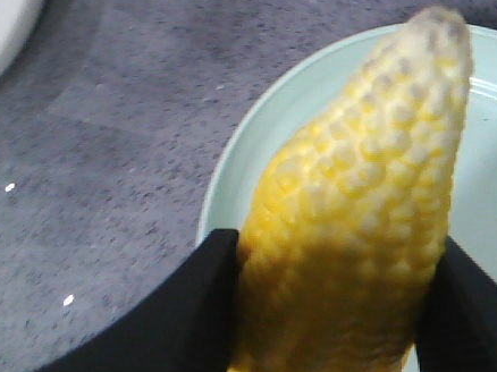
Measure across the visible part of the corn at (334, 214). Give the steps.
Actual size ≈ 3.6 cm
Edge pixels: (252, 202), (447, 231)
Size in pixels = √((447 − 252)² + (231 − 202)²) = 197 px
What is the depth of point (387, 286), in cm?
9.6
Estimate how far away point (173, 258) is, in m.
0.30
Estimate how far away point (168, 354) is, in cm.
7.1
